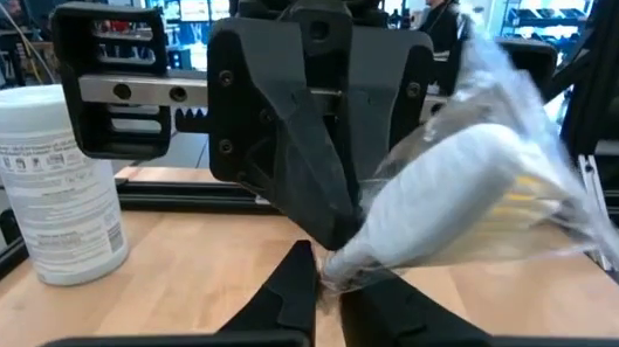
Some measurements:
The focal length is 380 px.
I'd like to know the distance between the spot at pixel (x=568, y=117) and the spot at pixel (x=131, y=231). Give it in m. approximately 0.611 metres
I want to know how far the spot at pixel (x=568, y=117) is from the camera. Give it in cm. approximately 51.3 centimetres
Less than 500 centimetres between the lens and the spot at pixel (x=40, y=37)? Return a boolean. true
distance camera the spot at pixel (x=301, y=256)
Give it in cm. approximately 9.3 centimetres
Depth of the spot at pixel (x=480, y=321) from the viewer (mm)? approximately 375 millimetres
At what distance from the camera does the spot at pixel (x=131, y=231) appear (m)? approximately 0.522 metres
